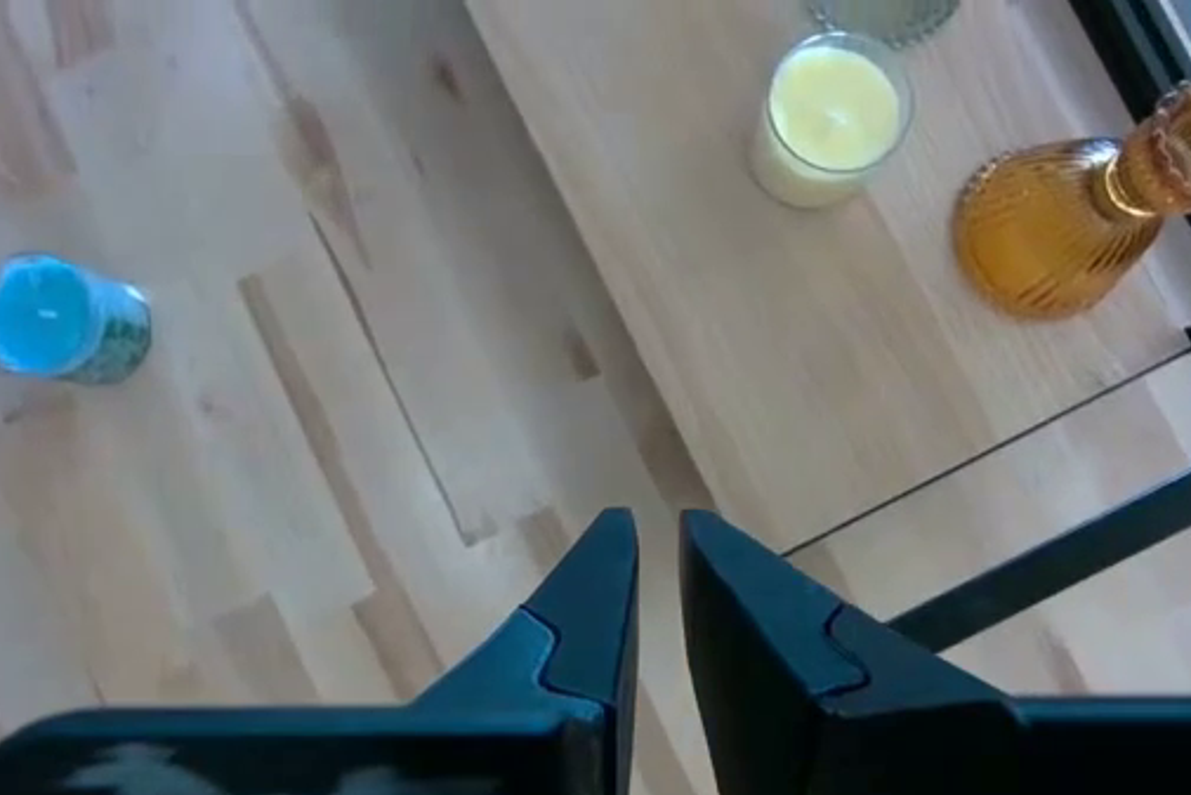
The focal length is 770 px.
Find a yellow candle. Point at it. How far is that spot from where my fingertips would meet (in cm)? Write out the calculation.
Where the fingertips would meet: at (674, 548), depth ~ 10.9 cm
Yellow candle: at (831, 128), depth ~ 26.7 cm
Forward = object depth - fingertip depth = 26.7 - 10.9 = 15.8 cm
Right of the fingertips ~ 7.1 cm
Down from the fingertips ~ -12.0 cm
Total distance = sqrt(forward**2 + right**2 + down**2) = sqrt(15.8**2 + 7.1**2 + (-12.0)**2) = 21.1 cm
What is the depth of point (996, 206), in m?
0.29
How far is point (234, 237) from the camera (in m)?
0.35
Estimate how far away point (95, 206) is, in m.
0.35
